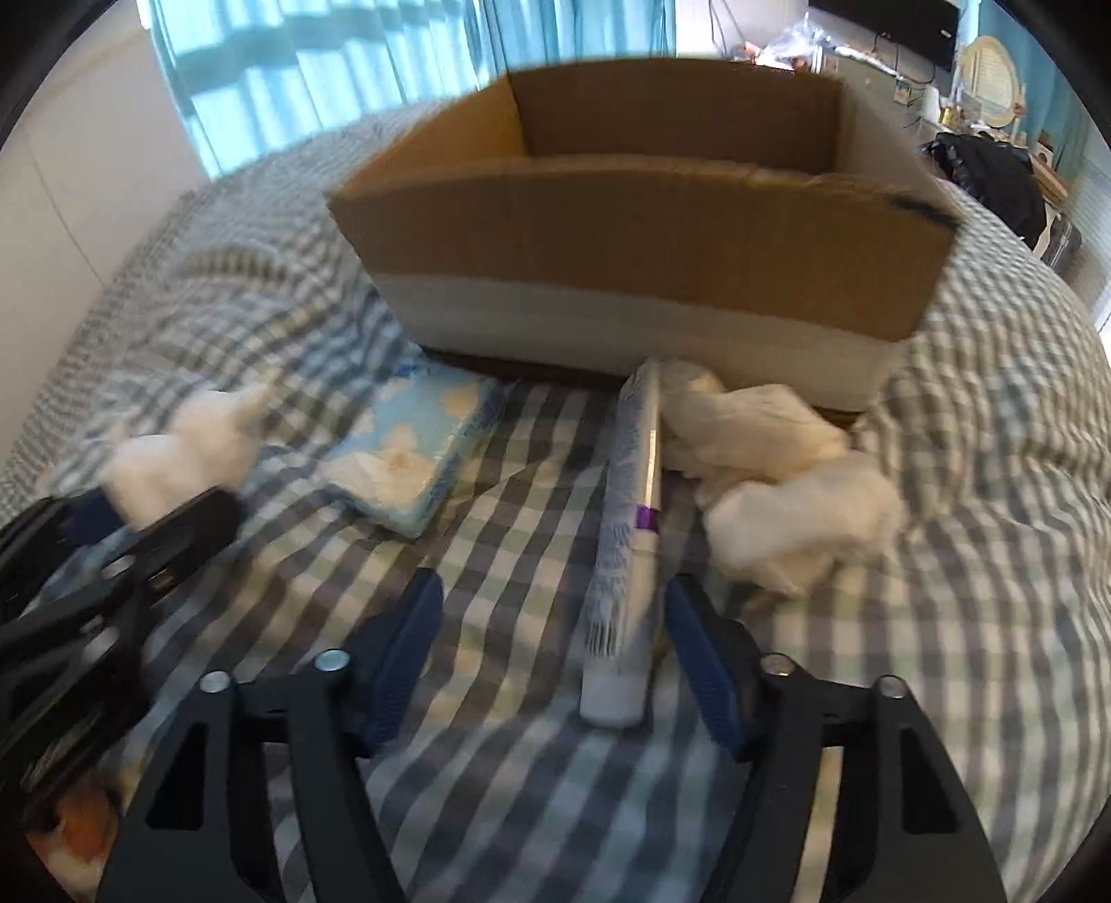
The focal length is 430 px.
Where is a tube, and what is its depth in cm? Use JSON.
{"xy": [623, 609], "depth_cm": 11.6}
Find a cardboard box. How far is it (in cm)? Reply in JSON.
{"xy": [730, 217], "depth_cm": 8.9}
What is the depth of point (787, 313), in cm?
10.9
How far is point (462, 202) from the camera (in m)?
0.11
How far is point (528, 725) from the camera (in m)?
0.12
